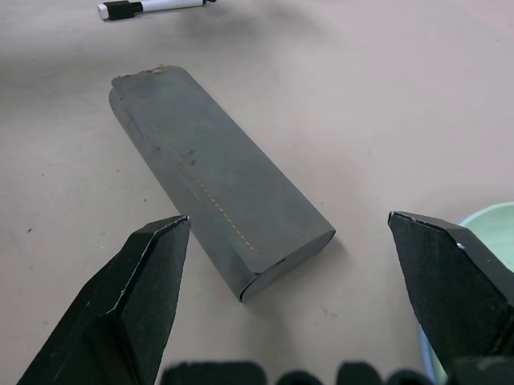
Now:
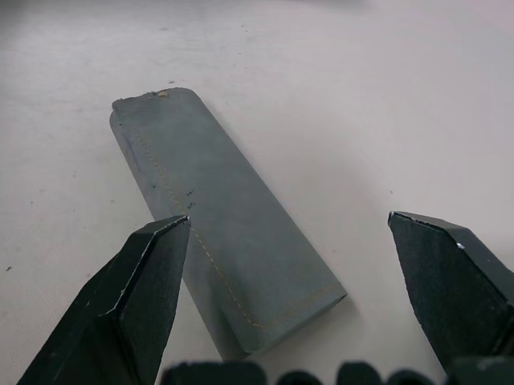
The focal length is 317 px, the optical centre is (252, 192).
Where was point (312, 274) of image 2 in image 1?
[305, 212]
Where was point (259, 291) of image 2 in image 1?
[260, 227]
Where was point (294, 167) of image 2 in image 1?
[282, 134]
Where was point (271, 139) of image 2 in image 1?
[259, 111]
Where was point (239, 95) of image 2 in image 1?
[226, 74]
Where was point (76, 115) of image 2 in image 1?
[74, 97]
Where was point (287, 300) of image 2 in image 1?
[286, 232]
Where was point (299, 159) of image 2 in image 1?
[286, 127]
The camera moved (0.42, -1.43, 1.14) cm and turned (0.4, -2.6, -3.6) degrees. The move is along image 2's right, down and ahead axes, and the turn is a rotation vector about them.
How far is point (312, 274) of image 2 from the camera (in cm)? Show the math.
In image 1: (305, 212)
Lens distortion: small
With the camera's turn undone = (305, 212) rotated by (-0.4, 2.6, 3.6) degrees = (318, 218)
Shift in y = 218 − 274 = -56 px
Pixels from centre = 218 − 192 = 26 px
Depth = (focal length × move down − pixels from centre × move ahead) ÷ shift = (317 × (-1.43) − 26 × 1.14) ÷ (-56) = (-453.31 − 29.64) ÷ (-56) = -482.95 ÷ (-56) = 8.6 cm
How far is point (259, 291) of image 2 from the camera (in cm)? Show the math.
In image 1: (260, 227)
Lens distortion: small
With the camera's turn undone = (260, 227) rotated by (-0.4, 2.6, 3.6) degrees = (272, 230)
Shift in y = 230 − 291 = -61 px
Pixels from centre = 230 − 192 = 38 px
Depth = (focal length × move down − pixels from centre × move ahead) ÷ shift = (317 × (-1.43) − 38 × 1.14) ÷ (-61) = (-453.31 − 43.32) ÷ (-61) = -496.63 ÷ (-61) = 8.1 cm
